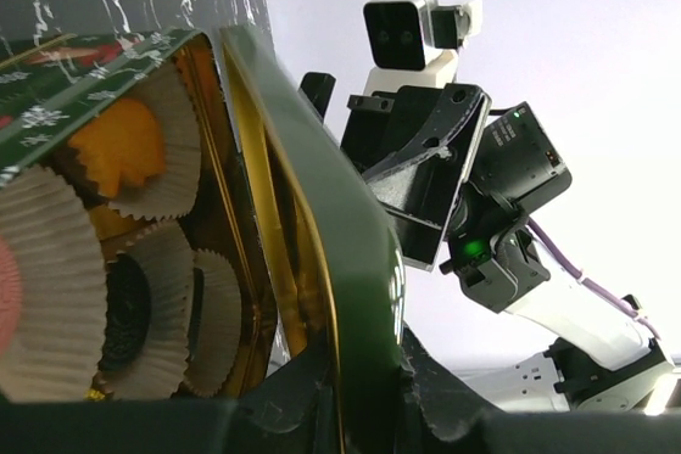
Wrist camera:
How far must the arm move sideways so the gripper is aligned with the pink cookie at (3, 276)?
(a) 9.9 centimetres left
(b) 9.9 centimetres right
(a)
